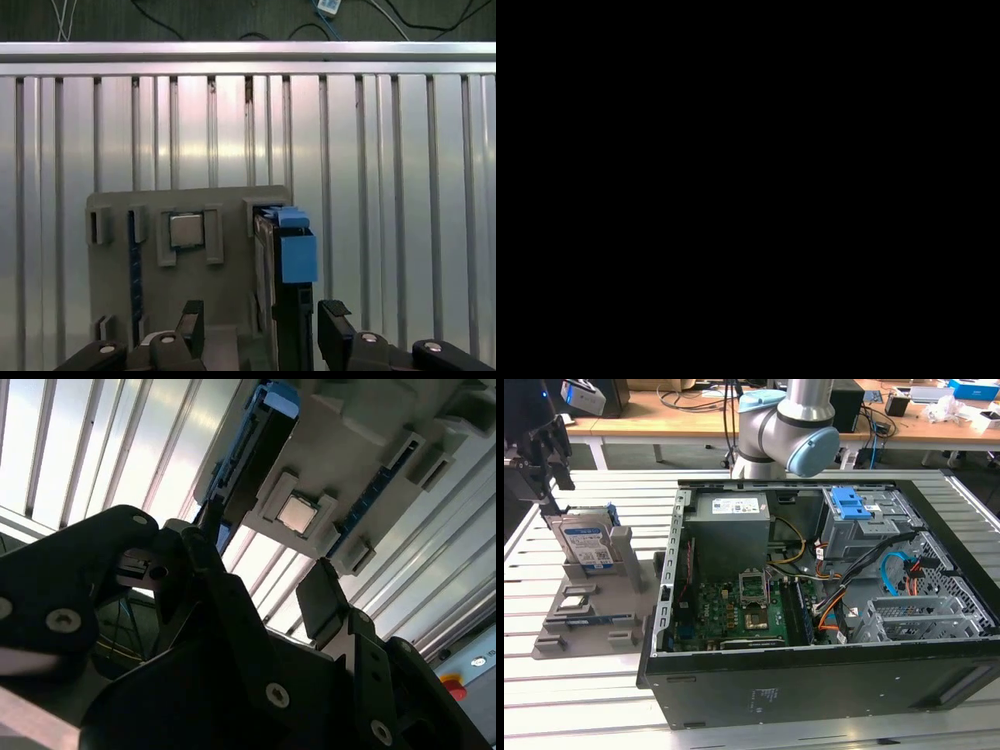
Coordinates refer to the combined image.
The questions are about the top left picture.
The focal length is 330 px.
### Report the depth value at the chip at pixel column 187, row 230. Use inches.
around 12.7 inches

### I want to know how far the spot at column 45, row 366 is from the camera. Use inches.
around 12.8 inches

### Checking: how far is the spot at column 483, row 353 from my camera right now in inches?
around 13.9 inches

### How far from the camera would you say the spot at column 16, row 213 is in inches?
around 13.0 inches

